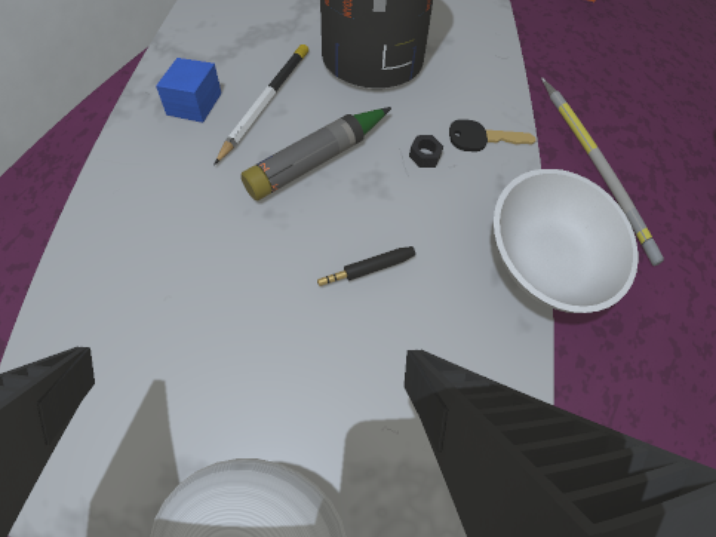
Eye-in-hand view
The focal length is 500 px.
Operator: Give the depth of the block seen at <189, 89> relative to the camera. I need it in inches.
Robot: 9.9 in
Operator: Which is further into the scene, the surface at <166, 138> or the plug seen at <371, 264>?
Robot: the surface at <166, 138>
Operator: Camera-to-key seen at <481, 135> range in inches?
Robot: 10.8 in
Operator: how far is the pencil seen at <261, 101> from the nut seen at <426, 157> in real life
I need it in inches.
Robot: 4.0 in
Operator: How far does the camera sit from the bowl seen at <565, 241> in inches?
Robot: 9.6 in
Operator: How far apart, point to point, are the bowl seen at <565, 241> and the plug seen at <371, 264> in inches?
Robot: 4.1 in
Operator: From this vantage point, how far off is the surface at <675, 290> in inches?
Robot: 9.5 in
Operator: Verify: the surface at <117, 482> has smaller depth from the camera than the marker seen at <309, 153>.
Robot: yes
